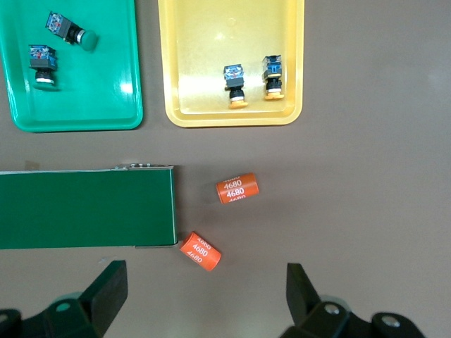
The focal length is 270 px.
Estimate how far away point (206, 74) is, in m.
0.541
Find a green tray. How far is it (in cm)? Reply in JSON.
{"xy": [97, 98], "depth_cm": 54.5}
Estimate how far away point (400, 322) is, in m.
0.093
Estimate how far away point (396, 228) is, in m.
0.610
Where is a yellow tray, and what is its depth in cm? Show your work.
Position in the image: (208, 35)
Edge pixels: (163, 63), (302, 63)
Size in pixels = 302 - 163 = 139 px
Physical size ≈ 26.5 cm
Distance from the camera = focal length × physical size / size in pixels = 270 × 26.5 / 139 = 51.5 cm
